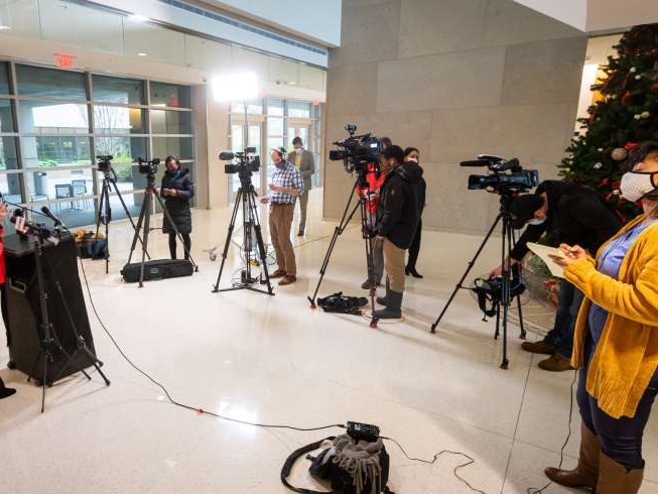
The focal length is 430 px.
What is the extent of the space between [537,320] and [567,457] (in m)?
2.10

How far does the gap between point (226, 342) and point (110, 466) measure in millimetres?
1434

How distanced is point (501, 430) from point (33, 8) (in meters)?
6.47

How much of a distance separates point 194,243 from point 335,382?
15.2ft

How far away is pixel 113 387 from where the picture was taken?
2.78 m

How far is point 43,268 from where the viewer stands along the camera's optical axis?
2.59 m

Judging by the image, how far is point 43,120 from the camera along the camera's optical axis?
7.30m

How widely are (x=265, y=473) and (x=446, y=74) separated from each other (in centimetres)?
733

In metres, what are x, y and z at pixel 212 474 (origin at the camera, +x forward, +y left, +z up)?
(2.05, 0.56, -1.09)

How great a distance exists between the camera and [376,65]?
327 inches

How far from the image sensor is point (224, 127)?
1038 cm

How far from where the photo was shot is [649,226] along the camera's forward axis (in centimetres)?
143

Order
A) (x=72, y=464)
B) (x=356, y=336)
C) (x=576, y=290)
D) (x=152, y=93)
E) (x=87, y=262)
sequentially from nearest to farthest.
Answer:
1. (x=72, y=464)
2. (x=576, y=290)
3. (x=356, y=336)
4. (x=87, y=262)
5. (x=152, y=93)

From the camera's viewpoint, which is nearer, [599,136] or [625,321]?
[625,321]

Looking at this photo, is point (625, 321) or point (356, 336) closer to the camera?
point (625, 321)

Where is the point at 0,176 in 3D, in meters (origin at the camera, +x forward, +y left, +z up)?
(6.77, 5.20, 1.11)

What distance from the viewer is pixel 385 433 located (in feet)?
7.89

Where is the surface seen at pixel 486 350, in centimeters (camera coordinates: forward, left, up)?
(349, -126, -83)

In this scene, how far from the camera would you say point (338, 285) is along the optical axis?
5.00 m

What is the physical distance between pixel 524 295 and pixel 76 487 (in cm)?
430

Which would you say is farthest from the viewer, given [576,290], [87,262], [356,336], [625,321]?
[87,262]

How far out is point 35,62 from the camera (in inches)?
265

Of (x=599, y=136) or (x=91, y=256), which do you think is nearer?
(x=599, y=136)
